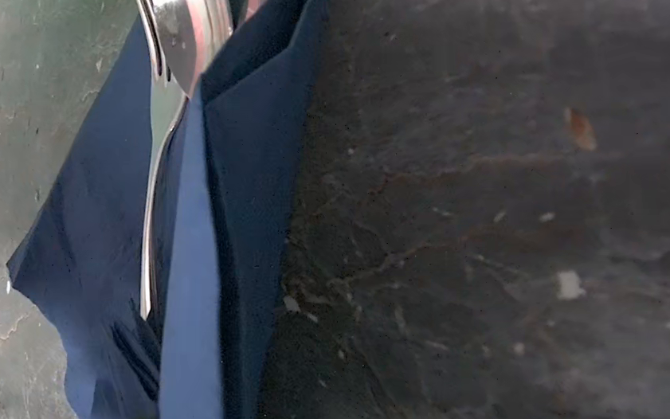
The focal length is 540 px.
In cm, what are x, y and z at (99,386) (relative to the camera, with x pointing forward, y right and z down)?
(20.6, -9.4, 6.8)

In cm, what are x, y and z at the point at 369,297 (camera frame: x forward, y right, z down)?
(13.4, 0.6, 1.8)

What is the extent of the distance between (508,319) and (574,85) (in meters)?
0.041

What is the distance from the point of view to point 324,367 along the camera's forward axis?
14.4 cm

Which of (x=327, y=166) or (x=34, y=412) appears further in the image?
(x=34, y=412)

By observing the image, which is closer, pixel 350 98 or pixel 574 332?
pixel 574 332

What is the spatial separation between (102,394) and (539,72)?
182mm

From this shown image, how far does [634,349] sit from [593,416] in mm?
13

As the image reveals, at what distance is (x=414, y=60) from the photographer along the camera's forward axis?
124mm

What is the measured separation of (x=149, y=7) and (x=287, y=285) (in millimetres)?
103

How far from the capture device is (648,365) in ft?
0.343

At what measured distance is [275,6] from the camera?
0.127 metres

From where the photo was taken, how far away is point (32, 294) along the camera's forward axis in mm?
226

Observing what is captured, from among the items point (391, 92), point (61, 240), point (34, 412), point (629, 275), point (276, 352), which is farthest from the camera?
point (34, 412)

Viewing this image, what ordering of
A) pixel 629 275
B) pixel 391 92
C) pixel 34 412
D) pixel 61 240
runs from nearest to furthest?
1. pixel 629 275
2. pixel 391 92
3. pixel 61 240
4. pixel 34 412

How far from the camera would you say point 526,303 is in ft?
0.375

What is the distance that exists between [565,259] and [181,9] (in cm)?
11.1

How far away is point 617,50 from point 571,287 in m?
0.037

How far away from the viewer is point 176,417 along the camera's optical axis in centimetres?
8.1

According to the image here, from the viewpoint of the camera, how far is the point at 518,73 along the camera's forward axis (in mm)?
112

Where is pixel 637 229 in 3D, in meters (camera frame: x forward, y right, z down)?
(0.104, 0.044, 0.002)

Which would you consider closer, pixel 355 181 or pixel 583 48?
pixel 583 48

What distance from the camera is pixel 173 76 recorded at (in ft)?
0.574
